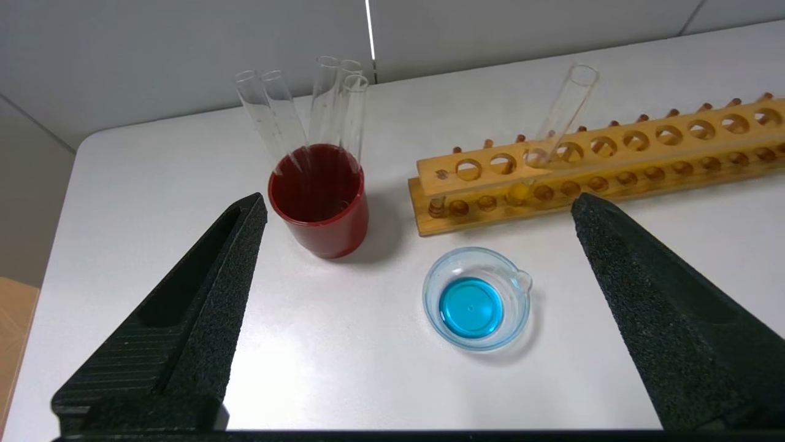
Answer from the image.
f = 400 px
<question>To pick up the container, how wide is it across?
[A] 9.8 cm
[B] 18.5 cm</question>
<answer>[A]</answer>
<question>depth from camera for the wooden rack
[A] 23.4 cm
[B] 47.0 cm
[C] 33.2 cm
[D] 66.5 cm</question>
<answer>[C]</answer>
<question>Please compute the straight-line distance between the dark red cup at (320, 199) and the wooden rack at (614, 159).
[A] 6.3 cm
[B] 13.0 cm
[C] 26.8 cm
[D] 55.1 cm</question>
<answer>[C]</answer>
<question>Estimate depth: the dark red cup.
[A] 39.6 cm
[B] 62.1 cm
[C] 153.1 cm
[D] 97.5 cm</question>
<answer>[A]</answer>
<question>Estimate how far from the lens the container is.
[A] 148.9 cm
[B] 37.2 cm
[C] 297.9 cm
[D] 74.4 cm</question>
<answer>[B]</answer>
